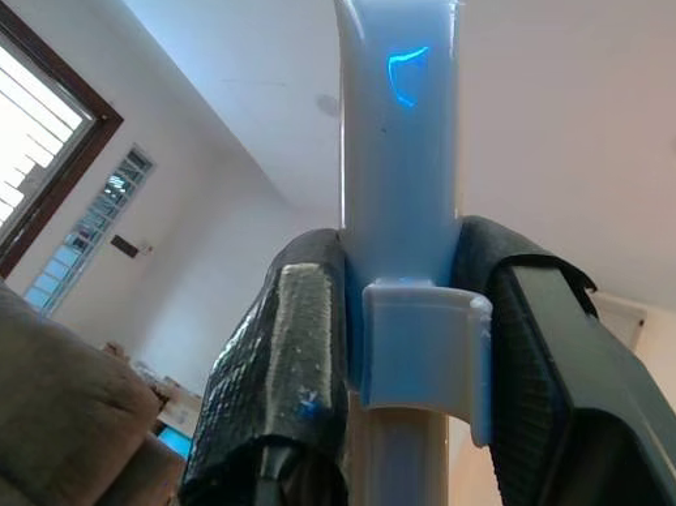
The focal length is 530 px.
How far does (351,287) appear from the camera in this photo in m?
0.086

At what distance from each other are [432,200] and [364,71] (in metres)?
0.024

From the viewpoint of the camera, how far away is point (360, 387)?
8.1 centimetres

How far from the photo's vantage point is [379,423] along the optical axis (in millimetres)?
88

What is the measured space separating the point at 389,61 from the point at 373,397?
0.053 m

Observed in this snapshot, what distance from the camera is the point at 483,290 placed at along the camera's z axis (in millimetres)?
79

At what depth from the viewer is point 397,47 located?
0.281ft

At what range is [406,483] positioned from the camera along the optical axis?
0.089 meters

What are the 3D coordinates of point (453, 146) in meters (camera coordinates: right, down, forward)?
(0.019, -0.017, 0.086)

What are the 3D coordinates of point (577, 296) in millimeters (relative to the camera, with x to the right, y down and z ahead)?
(31, 6, 71)

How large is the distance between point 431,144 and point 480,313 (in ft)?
0.093

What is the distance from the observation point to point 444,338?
77mm

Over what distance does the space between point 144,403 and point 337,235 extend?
999 millimetres

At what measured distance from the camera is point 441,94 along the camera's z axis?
84 millimetres

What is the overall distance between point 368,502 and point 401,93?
0.222 ft

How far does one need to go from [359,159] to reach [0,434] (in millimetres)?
978

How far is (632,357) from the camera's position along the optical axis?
2.59 inches

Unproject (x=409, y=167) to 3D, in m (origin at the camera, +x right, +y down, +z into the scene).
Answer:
(0.011, -0.014, 0.086)
